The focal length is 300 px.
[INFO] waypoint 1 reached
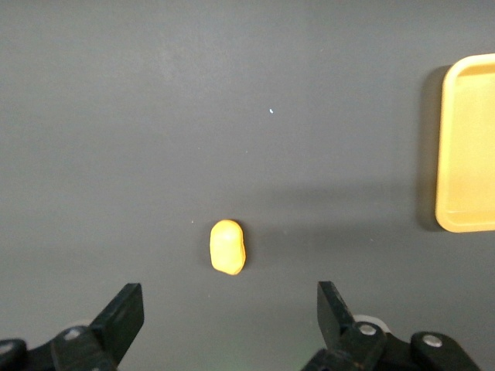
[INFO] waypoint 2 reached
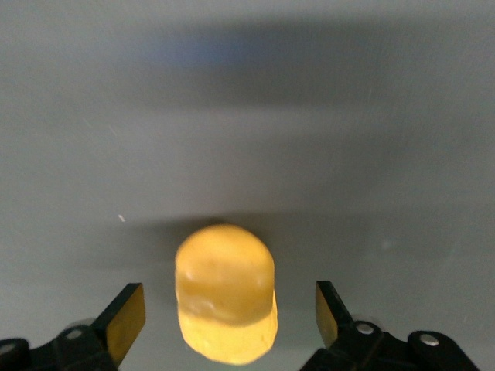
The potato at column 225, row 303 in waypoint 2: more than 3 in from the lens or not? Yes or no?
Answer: yes
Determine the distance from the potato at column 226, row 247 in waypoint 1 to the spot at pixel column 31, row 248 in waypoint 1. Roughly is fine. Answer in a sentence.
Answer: The real-world distance between the potato at column 226, row 247 in waypoint 1 and the spot at pixel column 31, row 248 in waypoint 1 is approximately 14 in.
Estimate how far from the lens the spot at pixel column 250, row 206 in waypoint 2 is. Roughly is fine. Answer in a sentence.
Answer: The distance from the camera to the spot at pixel column 250, row 206 in waypoint 2 is 7 in.
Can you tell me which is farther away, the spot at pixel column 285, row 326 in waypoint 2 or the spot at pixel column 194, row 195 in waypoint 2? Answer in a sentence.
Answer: Depth comparison of the spot at pixel column 285, row 326 in waypoint 2 and the spot at pixel column 194, row 195 in waypoint 2: the farther is the spot at pixel column 285, row 326 in waypoint 2.
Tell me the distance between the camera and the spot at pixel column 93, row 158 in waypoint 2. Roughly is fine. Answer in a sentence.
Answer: From the lens, the spot at pixel column 93, row 158 in waypoint 2 is about 6 in away.
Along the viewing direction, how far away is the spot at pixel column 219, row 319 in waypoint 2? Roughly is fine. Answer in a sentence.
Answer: The distance between the camera and the spot at pixel column 219, row 319 in waypoint 2 comes out to 6 in.
